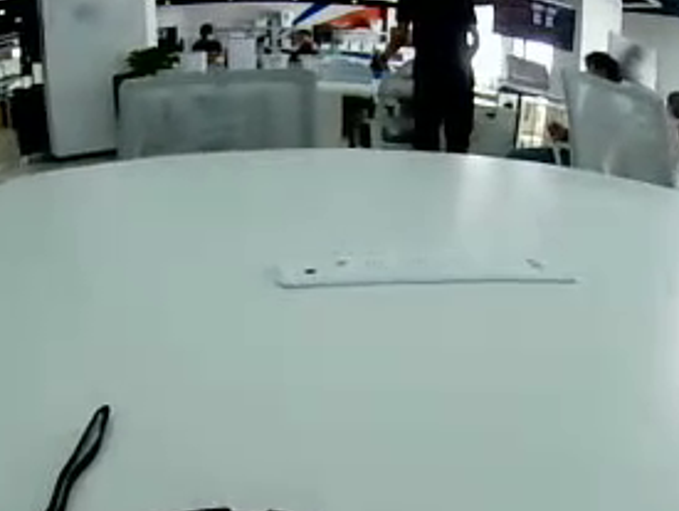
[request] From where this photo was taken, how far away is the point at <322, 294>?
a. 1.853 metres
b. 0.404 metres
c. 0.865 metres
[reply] b
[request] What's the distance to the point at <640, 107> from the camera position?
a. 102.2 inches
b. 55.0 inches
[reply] b
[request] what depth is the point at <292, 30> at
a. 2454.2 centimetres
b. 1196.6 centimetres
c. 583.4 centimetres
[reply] c
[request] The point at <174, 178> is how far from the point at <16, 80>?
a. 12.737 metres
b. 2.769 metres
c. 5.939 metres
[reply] c
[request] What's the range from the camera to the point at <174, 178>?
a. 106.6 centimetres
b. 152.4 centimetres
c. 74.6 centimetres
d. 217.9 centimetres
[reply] c
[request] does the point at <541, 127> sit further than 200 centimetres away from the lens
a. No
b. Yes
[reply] b
